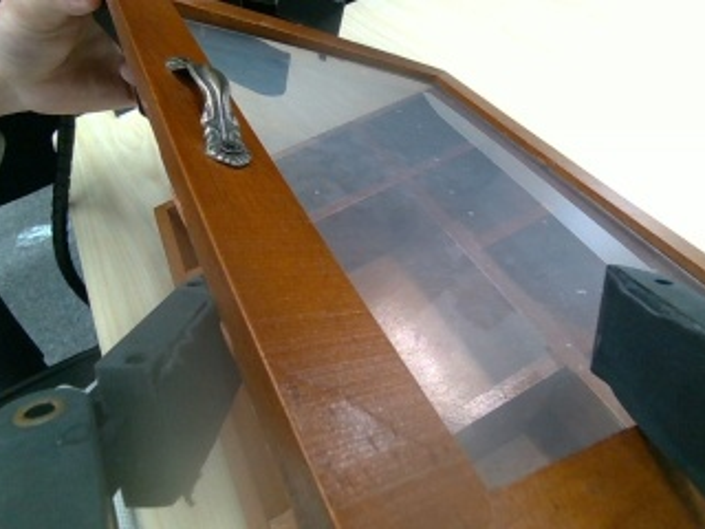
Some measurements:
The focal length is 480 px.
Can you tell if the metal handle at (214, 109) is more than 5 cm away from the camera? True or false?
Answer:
True.
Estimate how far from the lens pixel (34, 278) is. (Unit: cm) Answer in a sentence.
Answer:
The depth of pixel (34, 278) is 146.5 cm.
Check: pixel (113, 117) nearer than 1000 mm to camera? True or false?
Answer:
True.
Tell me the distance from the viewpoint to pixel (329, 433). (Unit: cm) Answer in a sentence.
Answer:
The z-distance from the camera to pixel (329, 433) is 6.3 cm.
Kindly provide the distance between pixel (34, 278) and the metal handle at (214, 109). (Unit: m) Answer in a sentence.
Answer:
Going straight from pixel (34, 278) to the metal handle at (214, 109) covers 1.628 m.
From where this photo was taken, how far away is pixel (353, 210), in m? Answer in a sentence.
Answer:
The depth of pixel (353, 210) is 0.170 m.
